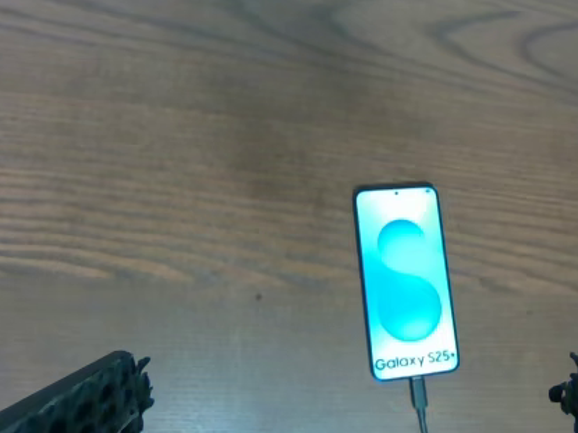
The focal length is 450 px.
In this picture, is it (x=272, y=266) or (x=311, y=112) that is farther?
(x=311, y=112)

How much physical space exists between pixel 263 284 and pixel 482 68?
290 mm

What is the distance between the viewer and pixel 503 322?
373 mm

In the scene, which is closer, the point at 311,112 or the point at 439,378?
the point at 439,378

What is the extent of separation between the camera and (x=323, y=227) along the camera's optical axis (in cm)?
38.0

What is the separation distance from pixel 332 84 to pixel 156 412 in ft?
0.991

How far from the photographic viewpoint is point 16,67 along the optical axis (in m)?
0.393

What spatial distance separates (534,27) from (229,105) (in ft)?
1.039

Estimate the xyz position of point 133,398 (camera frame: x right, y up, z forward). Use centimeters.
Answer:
(-3.3, -3.9, 10.1)

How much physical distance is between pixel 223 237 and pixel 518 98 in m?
0.307

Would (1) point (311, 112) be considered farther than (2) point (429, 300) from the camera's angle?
Yes

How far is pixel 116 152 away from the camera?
15.10 inches

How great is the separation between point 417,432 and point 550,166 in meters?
0.271

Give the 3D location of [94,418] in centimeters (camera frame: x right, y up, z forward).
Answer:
(-3.5, -3.7, 8.8)

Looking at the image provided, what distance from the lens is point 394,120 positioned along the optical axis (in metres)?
0.402

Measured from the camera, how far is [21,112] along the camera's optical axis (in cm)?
38.6

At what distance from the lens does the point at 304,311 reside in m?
0.367

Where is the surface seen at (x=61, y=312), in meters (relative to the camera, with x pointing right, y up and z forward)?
(-0.166, -0.071, 0.359)

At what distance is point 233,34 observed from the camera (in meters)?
0.409

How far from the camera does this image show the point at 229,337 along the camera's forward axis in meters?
0.360

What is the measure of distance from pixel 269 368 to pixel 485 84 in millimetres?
324
